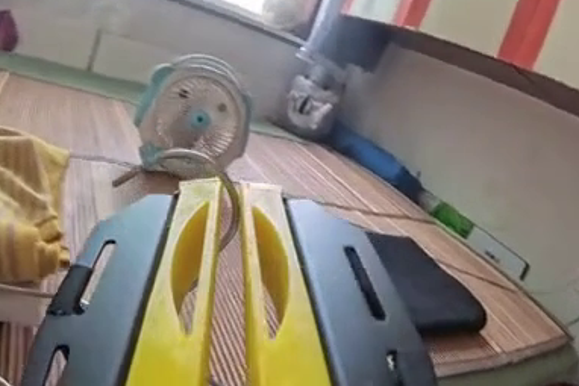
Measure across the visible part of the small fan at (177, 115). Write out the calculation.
True size ≈ 27.8 cm
Edges: (135, 115), (250, 115)
Apparent size = 250 - 135 = 115 px
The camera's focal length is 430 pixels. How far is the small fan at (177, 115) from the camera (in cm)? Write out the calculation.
Distance from the camera = focal length · true size / apparent size = 430 · 27.8 / 115 = 103.9 cm
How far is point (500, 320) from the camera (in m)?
0.922
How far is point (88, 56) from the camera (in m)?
1.704
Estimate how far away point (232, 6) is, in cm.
192.9
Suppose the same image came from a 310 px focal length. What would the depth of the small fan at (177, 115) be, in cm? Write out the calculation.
Distance from the camera = focal length · true size / apparent size = 310 · 27.8 / 115 = 74.9 cm
